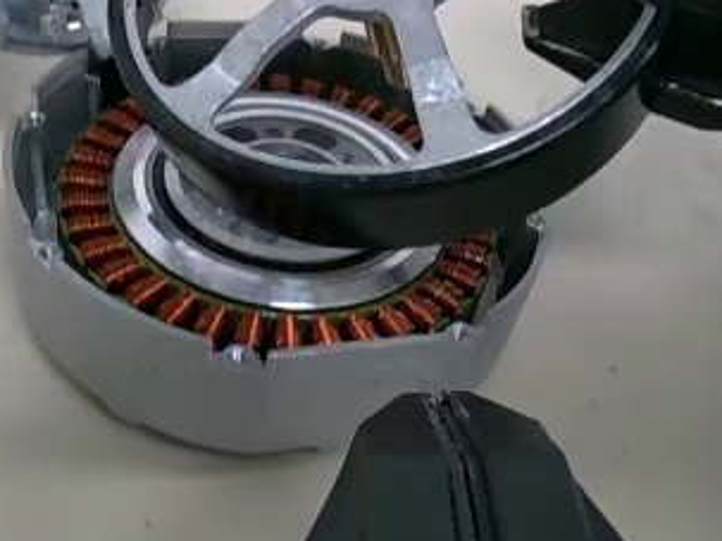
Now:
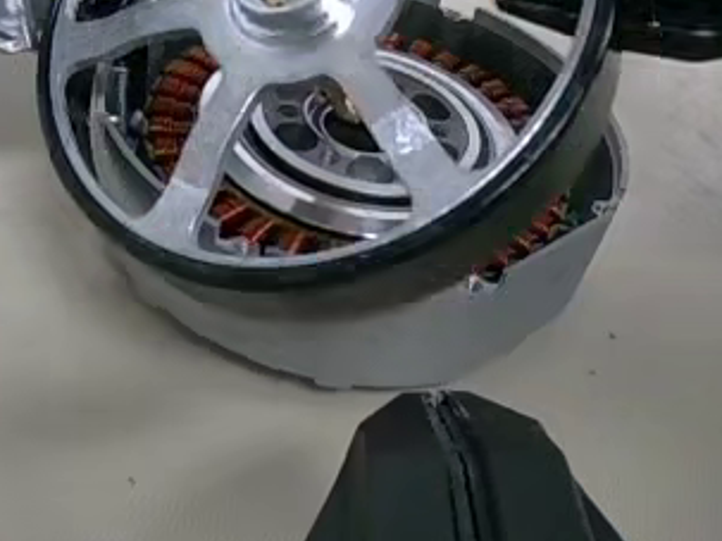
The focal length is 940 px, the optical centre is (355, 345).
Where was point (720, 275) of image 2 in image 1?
[577, 206]
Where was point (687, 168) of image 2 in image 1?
hidden
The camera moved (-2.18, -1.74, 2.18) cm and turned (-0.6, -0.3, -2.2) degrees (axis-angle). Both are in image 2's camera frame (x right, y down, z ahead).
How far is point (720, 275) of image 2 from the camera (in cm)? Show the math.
In image 1: (577, 206)
Lens distortion: small
Without the rotation = (577, 206) rotated by (0.6, 0.3, 2.2) degrees = (588, 204)
Shift in x = 588 - 720 = -132 px
Pixels from centre = 588 - 355 = 233 px
Depth = (focal length × move right - pixels from centre × move ahead) / shift = (940 × (-2.18) - 233 × 2.18) / (-132) = (-2049.2 - 507.94) / (-132) = -2557.14 / (-132) = 19.4 cm
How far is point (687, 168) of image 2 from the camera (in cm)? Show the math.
In image 1: hidden, so can't triangulate
Depth by eye ≈ 21.4 cm
